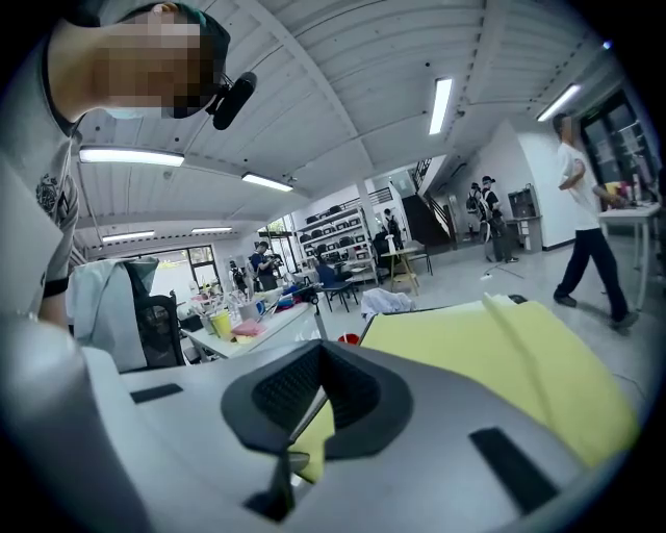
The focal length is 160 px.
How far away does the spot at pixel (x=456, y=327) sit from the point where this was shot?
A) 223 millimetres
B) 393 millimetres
B) 393 millimetres

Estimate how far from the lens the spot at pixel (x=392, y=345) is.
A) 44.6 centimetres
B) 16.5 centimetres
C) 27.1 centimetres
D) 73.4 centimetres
A) 44.6 centimetres

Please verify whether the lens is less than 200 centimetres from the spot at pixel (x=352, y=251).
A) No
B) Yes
A) No

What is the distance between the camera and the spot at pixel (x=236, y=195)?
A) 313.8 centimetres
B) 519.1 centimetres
A) 313.8 centimetres

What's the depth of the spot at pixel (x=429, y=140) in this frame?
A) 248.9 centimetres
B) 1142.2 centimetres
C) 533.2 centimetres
A) 248.9 centimetres

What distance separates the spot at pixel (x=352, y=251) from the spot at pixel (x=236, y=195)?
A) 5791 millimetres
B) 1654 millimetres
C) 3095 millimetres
C) 3095 millimetres

